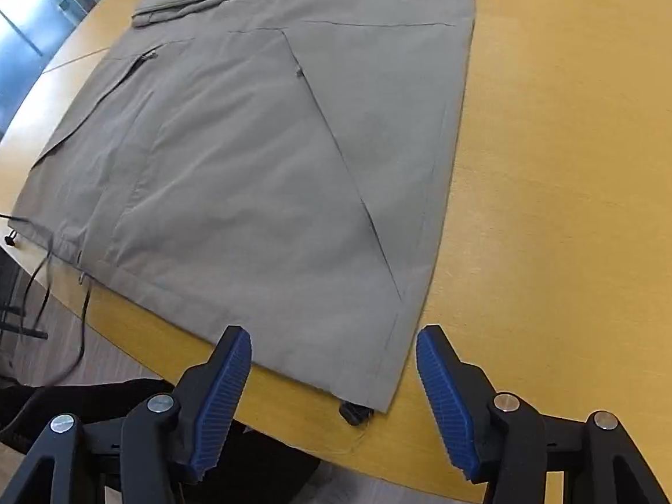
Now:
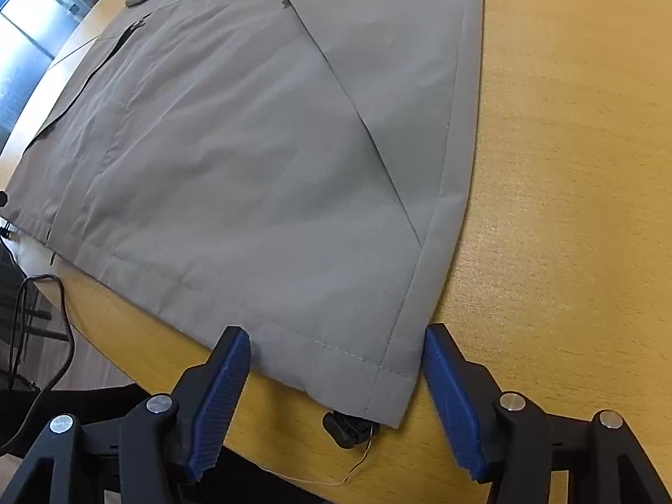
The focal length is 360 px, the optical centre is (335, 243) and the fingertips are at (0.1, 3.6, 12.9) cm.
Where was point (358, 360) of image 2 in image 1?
[358, 372]
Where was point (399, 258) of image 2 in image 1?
[386, 307]
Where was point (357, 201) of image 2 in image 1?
[357, 266]
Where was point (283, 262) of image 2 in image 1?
[305, 304]
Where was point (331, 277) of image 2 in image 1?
[340, 317]
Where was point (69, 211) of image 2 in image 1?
[99, 239]
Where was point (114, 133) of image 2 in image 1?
[140, 171]
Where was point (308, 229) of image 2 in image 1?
[322, 282]
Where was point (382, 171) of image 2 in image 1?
[376, 245]
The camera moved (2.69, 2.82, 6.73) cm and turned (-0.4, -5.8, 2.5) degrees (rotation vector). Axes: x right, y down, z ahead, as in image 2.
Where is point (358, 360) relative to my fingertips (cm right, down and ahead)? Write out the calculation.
Match in image 1: (358, 372)
Lens distortion: small
Without the rotation = (358, 372) rotated by (0.4, 5.8, -2.5) degrees = (400, 369)
Shift in x = 400 - 358 = 42 px
Pixels from centre = 400 - 335 = 65 px
Depth = (focal length * move right - pixels from centre * move ahead) / shift = (360 * 2.69 - 65 * 6.73) / 42 = (968.4 - 437.45) / 42 = 530.95 / 42 = 12.6 cm
Right of the camera = (x - centre x) * depth / focal length = (358 - 335) * 12.6 / 360 = 0.8 cm
Down from the camera = (y - centre y) * depth / focal length = (360 - 243) * 12.6 / 360 = 4.1 cm
From the fingertips = (right, down, depth) - fingertips = (0.8, 4.1, 12.6) - (0.1, 3.6, 12.9) = (0.7, 0.5, -0.3) cm
Between the fingers? yes
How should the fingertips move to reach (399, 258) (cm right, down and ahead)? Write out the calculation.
Match in image 1: (386, 307)
Lens distortion: small
Without the rotation = (386, 307) rotated by (0.4, 5.8, -2.5) degrees = (427, 303)
Shift in y = 303 - 258 = 45 px
Pixels from centre = 303 - 243 = 60 px
Depth = (focal length * move down - pixels from centre * move ahead) / shift = (360 * 2.82 - 60 * 6.73) / 45 = (1015.2 - 403.8) / 45 = 611.4 / 45 = 13.6 cm
Right of the camera = (x - centre x) * depth / focal length = (399 - 335) * 13.6 / 360 = 2.4 cm
Down from the camera = (y - centre y) * depth / focal length = (258 - 243) * 13.6 / 360 = 0.6 cm
From the fingertips = (right, down, depth) - fingertips = (2.4, 0.6, 13.6) - (0.1, 3.6, 12.9) = (2.3, -3.0, 0.7) cm
Between the fingers? no
